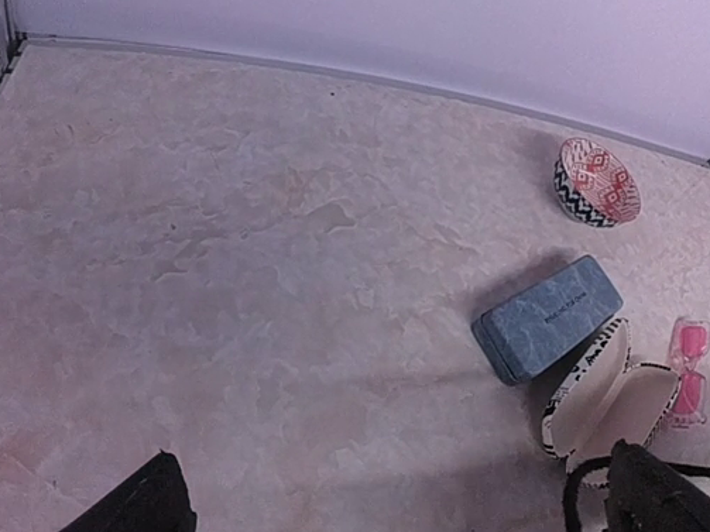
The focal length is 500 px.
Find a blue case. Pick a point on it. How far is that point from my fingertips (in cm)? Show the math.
Where the fingertips would meet: at (398, 483), depth ≈ 9.4 cm
Blue case: at (527, 333), depth ≈ 39.5 cm
Ahead = object depth - fingertip depth = 39.5 - 9.4 = 30.1 cm
Right of the fingertips ≈ 10.9 cm
Down from the fingertips ≈ 2.9 cm
Straight-line distance = √(ahead² + right² + down²) = √(30.1² + 10.9² + 2.9²) = 32.1 cm
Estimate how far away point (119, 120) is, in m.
0.399
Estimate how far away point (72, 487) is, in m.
0.240
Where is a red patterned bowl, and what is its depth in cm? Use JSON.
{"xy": [611, 189], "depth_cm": 56.8}
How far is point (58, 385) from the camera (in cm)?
27.0
